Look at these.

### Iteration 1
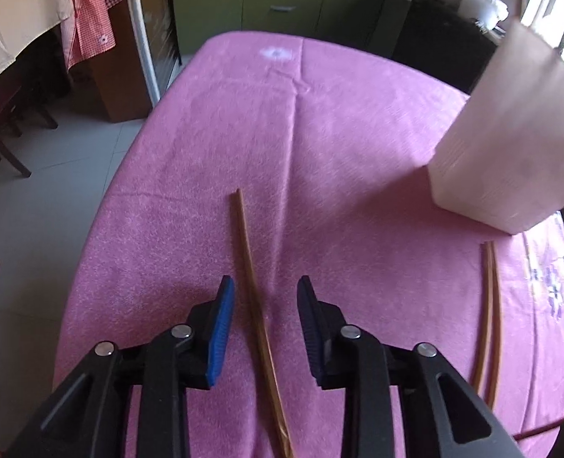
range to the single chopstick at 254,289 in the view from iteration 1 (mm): 139

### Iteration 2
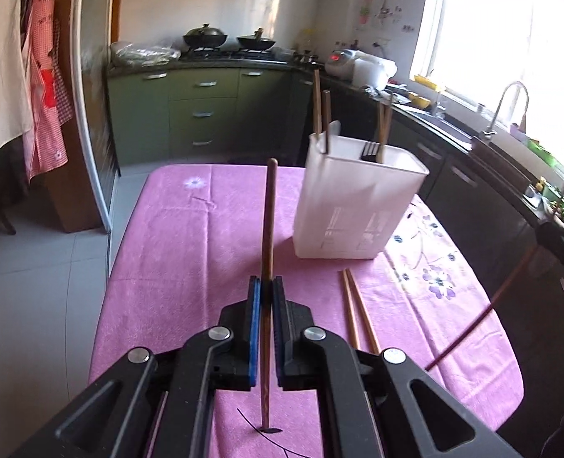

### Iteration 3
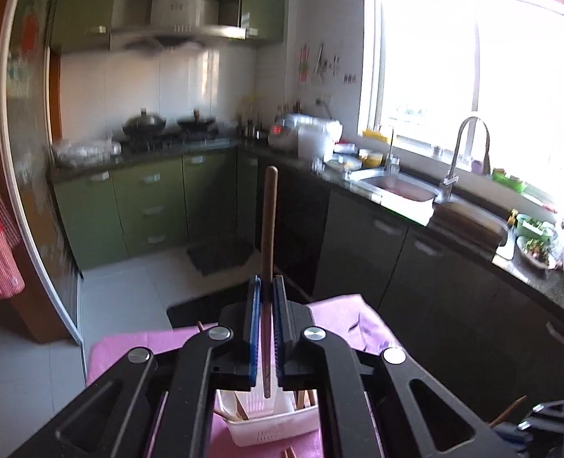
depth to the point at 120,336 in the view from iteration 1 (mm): 115
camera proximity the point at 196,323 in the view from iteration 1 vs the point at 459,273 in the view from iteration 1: point at 196,323 in the view from iteration 1
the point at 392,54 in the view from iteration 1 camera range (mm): 1174
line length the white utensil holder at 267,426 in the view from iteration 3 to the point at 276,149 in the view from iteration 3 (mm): 1508
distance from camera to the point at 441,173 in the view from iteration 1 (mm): 172
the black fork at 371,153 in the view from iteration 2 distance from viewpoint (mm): 303
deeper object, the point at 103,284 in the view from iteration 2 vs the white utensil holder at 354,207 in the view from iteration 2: point at 103,284 in the view from iteration 2
